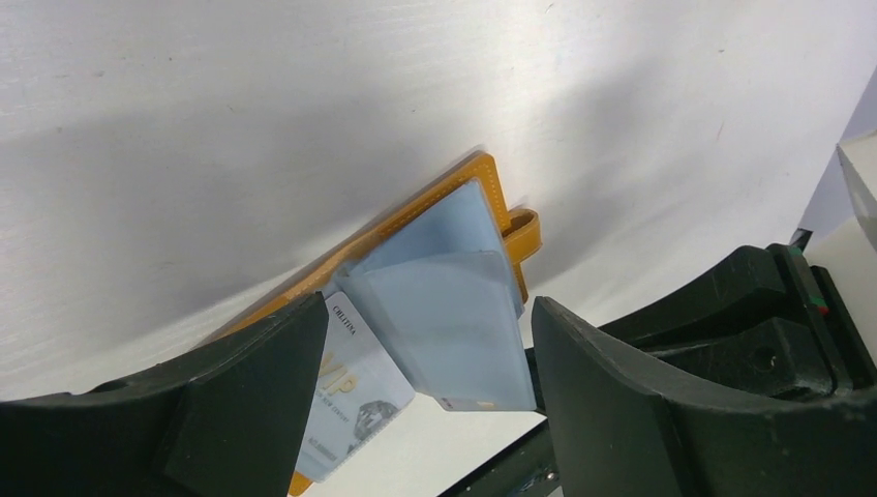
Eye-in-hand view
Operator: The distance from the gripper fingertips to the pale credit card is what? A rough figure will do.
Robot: Roughly 3 inches.
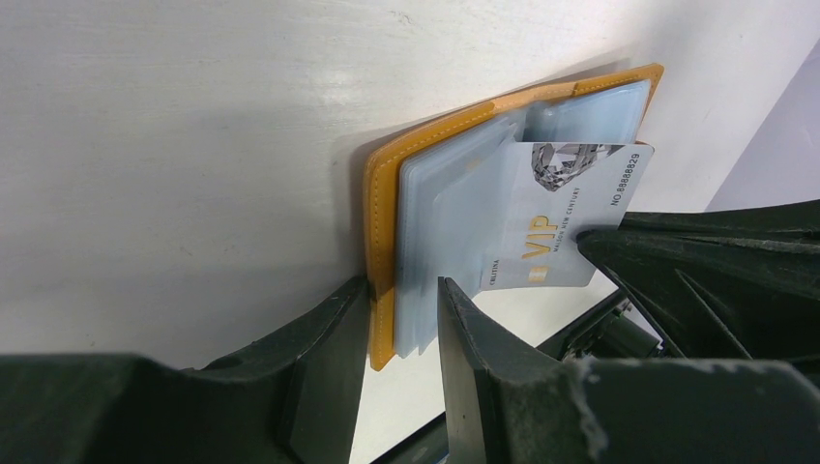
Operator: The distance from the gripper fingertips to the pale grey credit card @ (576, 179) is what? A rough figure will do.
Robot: Roughly 3 inches.
